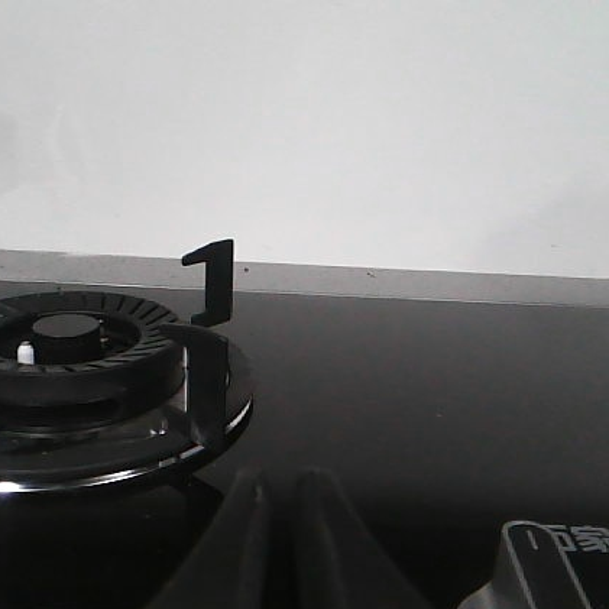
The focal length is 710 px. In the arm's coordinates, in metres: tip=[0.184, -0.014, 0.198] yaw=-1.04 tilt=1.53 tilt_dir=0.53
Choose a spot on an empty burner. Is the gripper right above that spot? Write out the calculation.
Empty burner: pixel (55, 373)
Where the gripper would land: below the picture
Offset right in the picture ~ -0.089 m
Offset up in the picture ~ 0.170 m
Picture right, in the arm's axes = (cos(yaw), sin(yaw)) = (cos(-1.04), sin(-1.04)) = (0.506, -0.862)
Picture up, in the arm's axes = (-sin(yaw), cos(yaw)) = (0.862, 0.506)
Move = offset right * picture right + offset up * picture up = -0.089 * (0.506, -0.862) + 0.170 * (0.862, 0.506) = (0.102, 0.163) m
Target = tip + move = (0.184, -0.014) + (0.102, 0.163) = (0.286, 0.149) m
Length of the move = sqrt(0.102**2 + 0.163**2) = 0.192 m
Lined up (within 0.02 m)? 0.192 >= 0.02, so no
